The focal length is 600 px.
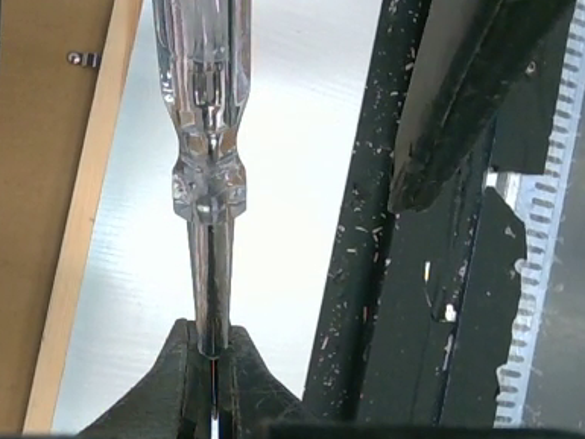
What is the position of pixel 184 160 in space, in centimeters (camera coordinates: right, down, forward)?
(-1.7, -0.9, 9.3)

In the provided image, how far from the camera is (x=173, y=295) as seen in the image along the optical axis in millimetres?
347

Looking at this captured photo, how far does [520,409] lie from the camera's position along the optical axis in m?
0.429

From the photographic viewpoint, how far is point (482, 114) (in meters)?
0.086

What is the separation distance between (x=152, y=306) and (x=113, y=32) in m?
0.155

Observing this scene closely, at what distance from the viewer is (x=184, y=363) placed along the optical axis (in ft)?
0.352

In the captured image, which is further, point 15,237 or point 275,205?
point 275,205

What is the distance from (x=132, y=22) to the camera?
1.081ft

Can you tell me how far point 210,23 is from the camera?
0.079m

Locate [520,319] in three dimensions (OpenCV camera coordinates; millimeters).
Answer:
(157, 71, 430)

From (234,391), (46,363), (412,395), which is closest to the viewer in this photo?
(234,391)

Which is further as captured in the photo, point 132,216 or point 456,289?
point 456,289

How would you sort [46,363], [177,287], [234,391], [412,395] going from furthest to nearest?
[412,395], [177,287], [46,363], [234,391]

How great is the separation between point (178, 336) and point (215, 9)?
2.86 inches

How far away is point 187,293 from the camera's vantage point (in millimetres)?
350

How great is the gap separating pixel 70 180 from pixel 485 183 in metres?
0.272

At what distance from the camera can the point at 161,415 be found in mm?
83

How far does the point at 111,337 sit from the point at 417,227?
0.209 meters

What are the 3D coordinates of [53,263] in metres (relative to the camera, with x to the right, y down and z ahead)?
(-0.131, 0.024, 0.315)

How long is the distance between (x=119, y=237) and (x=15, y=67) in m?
0.108

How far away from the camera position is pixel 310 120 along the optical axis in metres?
0.383
